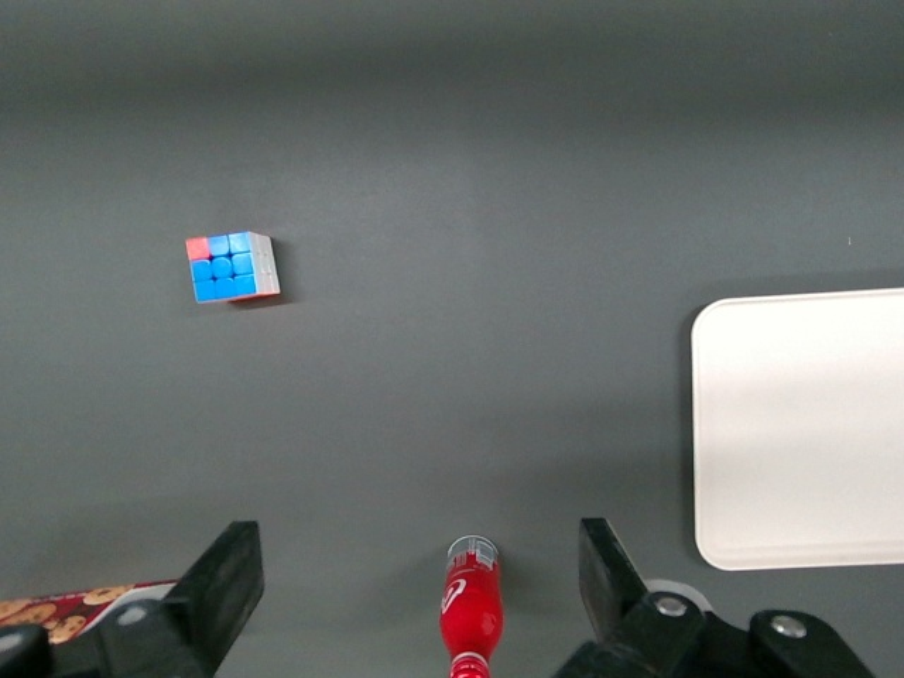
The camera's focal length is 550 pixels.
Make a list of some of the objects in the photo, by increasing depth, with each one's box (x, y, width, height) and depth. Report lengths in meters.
red bottle: [439, 535, 64, 143]; 0.409 m
rubik's cube: [186, 232, 94, 70]; 0.473 m
white tray: [692, 290, 212, 281]; 0.520 m
red cookie box: [0, 581, 177, 63]; 0.531 m

